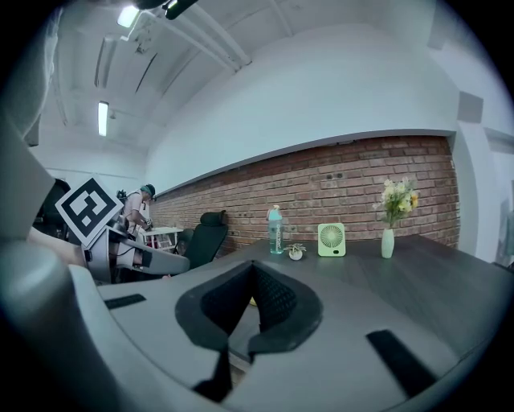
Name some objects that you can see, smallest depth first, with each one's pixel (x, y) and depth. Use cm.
small potted plant: [296, 250], 51.8 cm
green square fan: [331, 236], 53.6 cm
teal water bottle: [275, 229], 64.3 cm
black office chair: [209, 236], 104.8 cm
white table: [153, 234], 132.3 cm
black office chair: [185, 237], 151.4 cm

